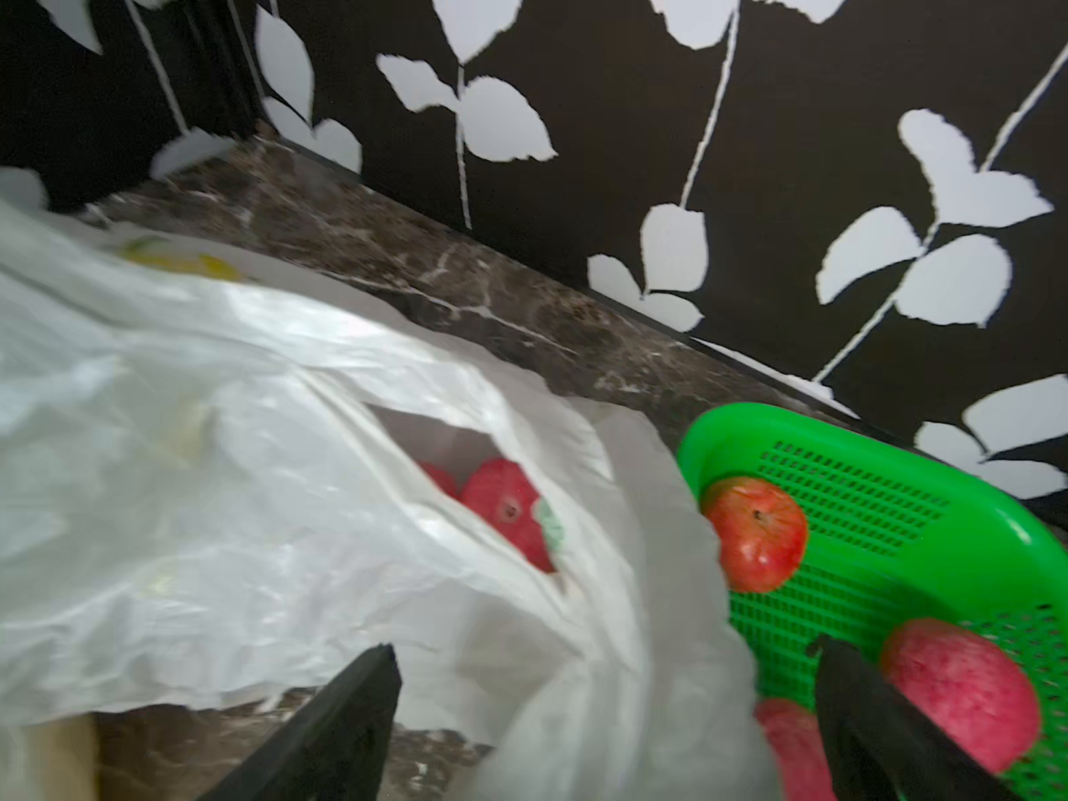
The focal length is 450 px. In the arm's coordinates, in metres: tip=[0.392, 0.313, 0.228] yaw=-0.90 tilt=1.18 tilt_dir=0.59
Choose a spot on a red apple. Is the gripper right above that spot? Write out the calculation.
Red apple: at (753, 512)
Where the gripper would land: (534, 763)
Offset right in the picture: about 0.127 m
Offset up in the picture: about 0.124 m
Picture right, in the arm's axes = (cos(yaw), sin(yaw)) = (cos(-0.90), sin(-0.90)) = (0.622, -0.783)
Picture up, in the arm's axes = (-sin(yaw), cos(yaw)) = (0.783, 0.622)
Move = offset right * picture right + offset up * picture up = 0.127 * (0.622, -0.783) + 0.124 * (0.783, 0.622) = (0.176, -0.022) m
Target = tip + move = (0.392, 0.313) + (0.176, -0.022) = (0.568, 0.291) m
Length of the move = sqrt(0.176^2 + (-0.022)^2) = 0.177 m
Lined up (within 0.02 m)? 0.177 >= 0.02, so no
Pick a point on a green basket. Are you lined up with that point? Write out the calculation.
Green basket: at (922, 543)
Where the gripper would land: (534, 763)
Offset right in the picture: about 0.272 m
Offset up in the picture: about 0.127 m
Picture right, in the arm's axes = (cos(yaw), sin(yaw)) = (cos(-0.90), sin(-0.90)) = (0.622, -0.783)
Picture up, in the arm's axes = (-sin(yaw), cos(yaw)) = (0.783, 0.622)
Move = offset right * picture right + offset up * picture up = 0.272 * (0.622, -0.783) + 0.127 * (0.783, 0.622) = (0.269, -0.134) m
Target = tip + move = (0.392, 0.313) + (0.269, -0.134) = (0.661, 0.179) m
Length of the move = sqrt(0.269^2 + (-0.134)^2) = 0.301 m
Lined up (within 0.02 m)? 0.301 >= 0.02, so no
